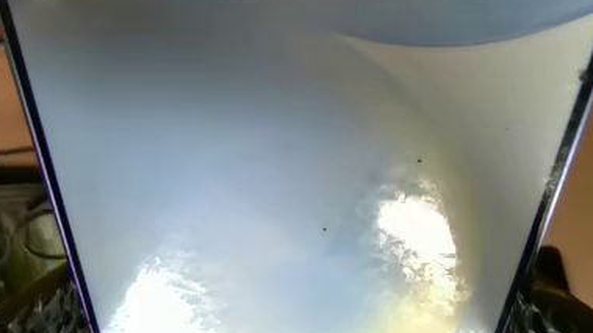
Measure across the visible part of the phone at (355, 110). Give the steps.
True size ≈ 7.6 cm
Opposite edges: (25, 108), (586, 113)
Size in the image = √((586 − 25)² + (113 − 108)²) = 561 px
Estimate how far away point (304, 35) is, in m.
0.063
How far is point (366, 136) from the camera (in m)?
0.070
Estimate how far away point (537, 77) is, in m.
0.065
